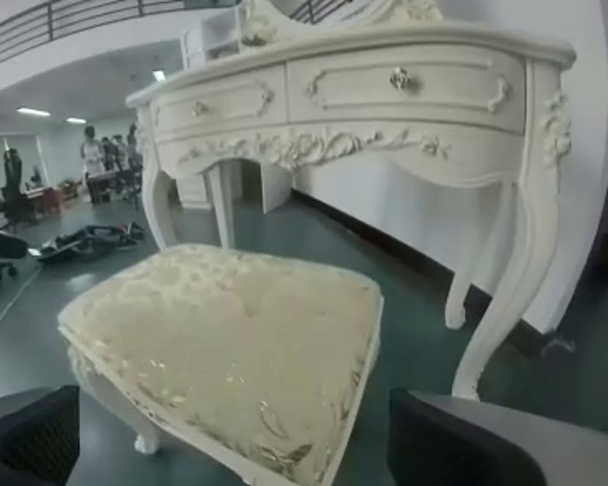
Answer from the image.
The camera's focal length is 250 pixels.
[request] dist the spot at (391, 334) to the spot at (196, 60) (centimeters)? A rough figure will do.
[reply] 276 centimeters or so.
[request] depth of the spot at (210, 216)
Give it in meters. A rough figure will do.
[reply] The camera is 2.14 meters from the spot at (210, 216).
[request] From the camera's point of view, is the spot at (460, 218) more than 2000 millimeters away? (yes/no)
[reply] no
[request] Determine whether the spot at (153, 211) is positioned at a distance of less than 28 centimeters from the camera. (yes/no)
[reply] no
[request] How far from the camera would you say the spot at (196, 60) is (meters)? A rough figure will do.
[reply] Around 2.06 meters.
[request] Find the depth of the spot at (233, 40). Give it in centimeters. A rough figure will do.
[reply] About 195 centimeters from the camera.
